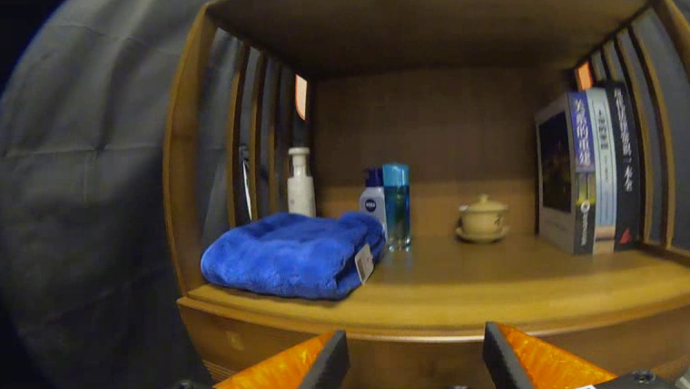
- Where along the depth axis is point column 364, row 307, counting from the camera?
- 23.2 centimetres
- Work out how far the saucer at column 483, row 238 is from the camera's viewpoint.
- 42.0 centimetres
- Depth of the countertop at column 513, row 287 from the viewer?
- 22.8 centimetres
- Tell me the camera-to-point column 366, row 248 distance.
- 32.1 centimetres
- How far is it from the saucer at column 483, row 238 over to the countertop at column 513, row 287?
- 20.3 centimetres
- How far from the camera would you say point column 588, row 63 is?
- 35.3 centimetres
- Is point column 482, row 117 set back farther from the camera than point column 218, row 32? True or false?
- True
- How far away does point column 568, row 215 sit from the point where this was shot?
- 31.5 centimetres
